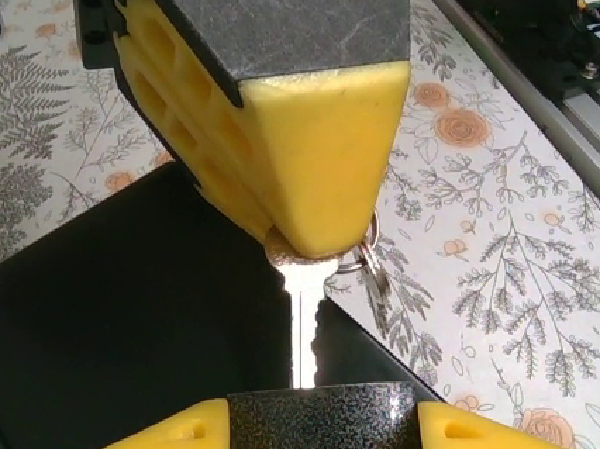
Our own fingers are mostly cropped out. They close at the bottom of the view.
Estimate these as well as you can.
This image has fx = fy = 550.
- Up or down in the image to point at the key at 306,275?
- Needs to go up.
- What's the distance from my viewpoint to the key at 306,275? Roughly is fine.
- The depth is 112 mm.
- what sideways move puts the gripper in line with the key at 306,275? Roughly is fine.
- Looks like 4 mm to the left.
